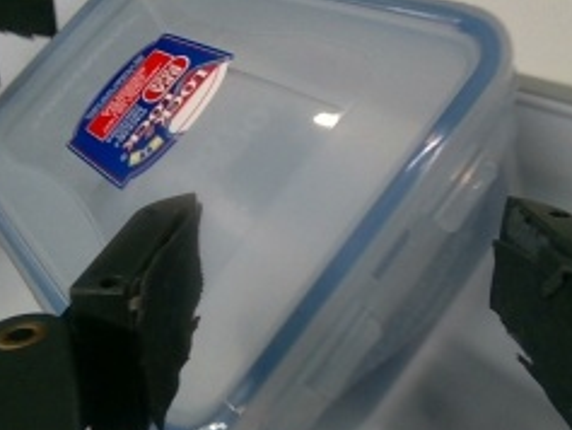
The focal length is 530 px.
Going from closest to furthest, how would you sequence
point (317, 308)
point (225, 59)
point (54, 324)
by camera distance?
point (54, 324) < point (317, 308) < point (225, 59)

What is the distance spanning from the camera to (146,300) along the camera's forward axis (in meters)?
0.070

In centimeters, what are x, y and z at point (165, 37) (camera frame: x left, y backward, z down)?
(4.1, -17.9, -6.1)

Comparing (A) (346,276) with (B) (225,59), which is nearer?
(A) (346,276)

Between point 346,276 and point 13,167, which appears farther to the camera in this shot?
point 13,167

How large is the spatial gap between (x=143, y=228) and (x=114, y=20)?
15.2cm

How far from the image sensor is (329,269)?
0.349 ft

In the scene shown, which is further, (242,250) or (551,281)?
(242,250)

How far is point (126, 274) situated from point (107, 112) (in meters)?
0.116

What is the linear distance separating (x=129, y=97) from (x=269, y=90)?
2.16 inches

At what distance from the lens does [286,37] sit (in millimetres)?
149

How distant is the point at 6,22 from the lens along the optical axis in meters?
0.249

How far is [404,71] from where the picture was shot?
0.405 feet

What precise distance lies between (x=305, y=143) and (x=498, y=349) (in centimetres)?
7.8

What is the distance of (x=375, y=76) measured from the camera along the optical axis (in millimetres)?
126

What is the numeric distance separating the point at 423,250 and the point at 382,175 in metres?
0.022

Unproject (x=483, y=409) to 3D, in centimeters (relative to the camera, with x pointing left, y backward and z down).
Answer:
(-5.2, -13.8, 5.1)

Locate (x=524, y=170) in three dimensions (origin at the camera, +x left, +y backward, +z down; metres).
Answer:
(-0.078, -0.168, -0.014)

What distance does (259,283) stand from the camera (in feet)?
0.373

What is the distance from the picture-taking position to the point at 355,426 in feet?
0.502

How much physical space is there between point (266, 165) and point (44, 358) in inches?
2.95

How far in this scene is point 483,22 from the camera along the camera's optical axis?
0.119 m

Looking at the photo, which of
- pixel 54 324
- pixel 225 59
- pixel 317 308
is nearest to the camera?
pixel 54 324
